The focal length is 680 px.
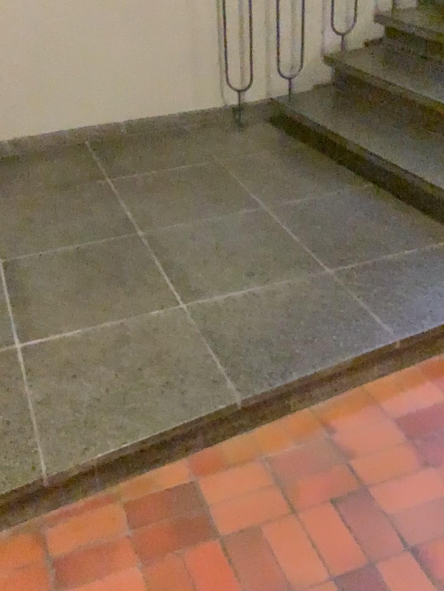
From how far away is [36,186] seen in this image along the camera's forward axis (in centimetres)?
322

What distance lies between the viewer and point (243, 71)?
12.4ft

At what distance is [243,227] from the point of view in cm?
276

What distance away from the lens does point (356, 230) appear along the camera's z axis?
2.69 metres

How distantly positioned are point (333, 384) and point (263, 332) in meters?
0.27

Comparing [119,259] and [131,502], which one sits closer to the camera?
[131,502]

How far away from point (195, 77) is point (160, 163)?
2.17 ft

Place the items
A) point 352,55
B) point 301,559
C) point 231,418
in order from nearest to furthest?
point 301,559
point 231,418
point 352,55

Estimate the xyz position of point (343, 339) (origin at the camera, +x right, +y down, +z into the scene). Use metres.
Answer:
(0.37, 0.14, 2.10)

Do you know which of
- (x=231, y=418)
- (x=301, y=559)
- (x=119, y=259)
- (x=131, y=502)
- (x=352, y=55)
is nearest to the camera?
(x=301, y=559)

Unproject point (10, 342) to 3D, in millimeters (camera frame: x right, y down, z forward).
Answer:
(-673, 150, 2174)

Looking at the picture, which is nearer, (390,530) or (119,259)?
(390,530)

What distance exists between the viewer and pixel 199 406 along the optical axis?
1884 millimetres

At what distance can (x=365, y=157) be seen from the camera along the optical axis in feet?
9.69

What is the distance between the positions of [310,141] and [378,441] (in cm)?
190

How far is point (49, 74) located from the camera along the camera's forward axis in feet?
11.4

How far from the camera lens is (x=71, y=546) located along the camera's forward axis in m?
1.68

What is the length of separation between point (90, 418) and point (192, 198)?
141 centimetres

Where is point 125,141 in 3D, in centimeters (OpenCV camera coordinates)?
(-51, -82, 364)

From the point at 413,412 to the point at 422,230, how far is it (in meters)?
0.91

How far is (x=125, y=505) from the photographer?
179 centimetres

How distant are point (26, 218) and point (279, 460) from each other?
164 centimetres

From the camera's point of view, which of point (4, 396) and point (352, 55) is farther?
point (352, 55)
